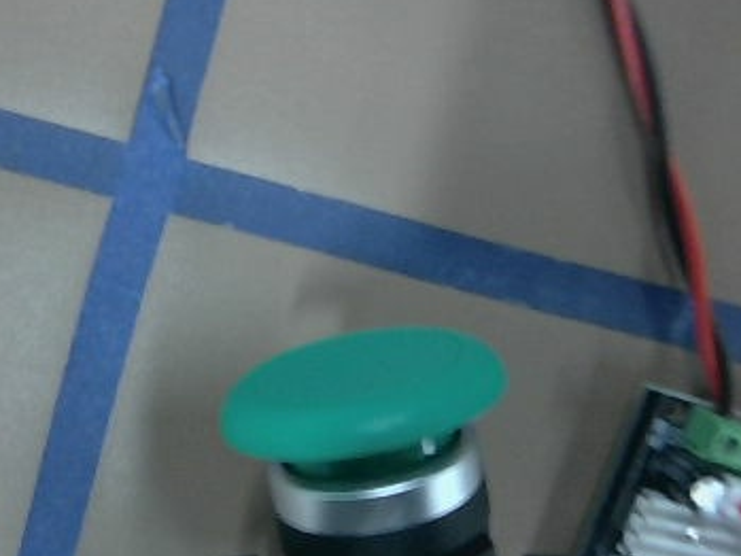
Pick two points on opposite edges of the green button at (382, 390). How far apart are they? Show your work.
True span ≈ 4.0 cm
Endpoints: (223, 422), (502, 366)
Apparent span = sqrt((502 - 223)^2 + (422 - 366)^2) = 285 px
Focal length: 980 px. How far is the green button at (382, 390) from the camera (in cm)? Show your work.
Distance = focal length * true span / apparent span = 980 * 4.0 / 285 = 13.8 cm
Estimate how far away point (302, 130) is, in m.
0.173
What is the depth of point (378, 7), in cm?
17.1
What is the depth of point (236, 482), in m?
0.180
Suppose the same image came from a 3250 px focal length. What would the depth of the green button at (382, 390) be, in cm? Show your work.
Distance = focal length * true span / apparent span = 3250 * 4.0 / 285 = 45.6 cm
